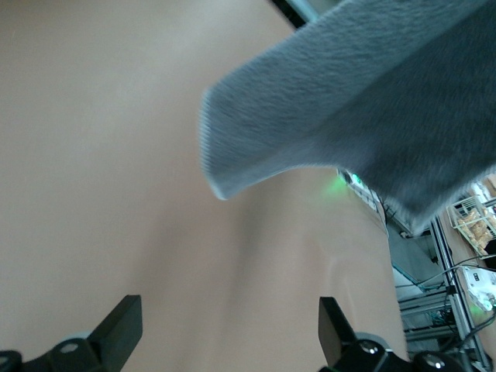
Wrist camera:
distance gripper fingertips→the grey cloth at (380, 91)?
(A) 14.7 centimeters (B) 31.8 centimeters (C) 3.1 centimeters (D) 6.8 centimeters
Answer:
(A) 14.7 centimeters
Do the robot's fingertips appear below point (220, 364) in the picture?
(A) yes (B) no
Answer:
(B) no
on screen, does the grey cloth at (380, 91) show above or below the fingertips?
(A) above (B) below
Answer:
(A) above
